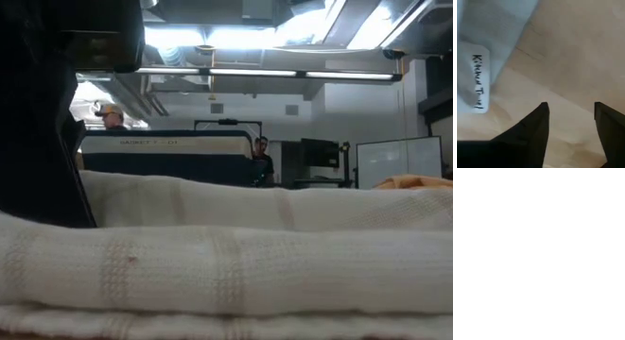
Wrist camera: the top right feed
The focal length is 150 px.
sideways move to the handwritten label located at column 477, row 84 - left: 0.069 meters
